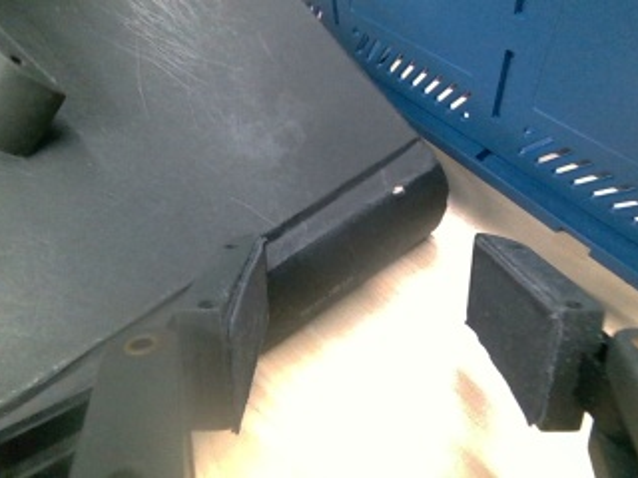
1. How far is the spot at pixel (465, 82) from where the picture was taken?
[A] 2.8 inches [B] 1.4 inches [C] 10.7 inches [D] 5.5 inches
D
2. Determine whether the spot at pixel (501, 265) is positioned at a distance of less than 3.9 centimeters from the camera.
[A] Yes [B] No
B
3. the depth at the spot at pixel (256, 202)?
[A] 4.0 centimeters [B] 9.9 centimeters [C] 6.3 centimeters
B
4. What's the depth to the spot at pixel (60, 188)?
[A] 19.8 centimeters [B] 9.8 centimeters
B
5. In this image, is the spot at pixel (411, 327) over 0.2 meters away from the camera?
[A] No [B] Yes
A
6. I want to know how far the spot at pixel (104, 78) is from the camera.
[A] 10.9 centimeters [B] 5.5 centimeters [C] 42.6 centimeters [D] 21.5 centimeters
A
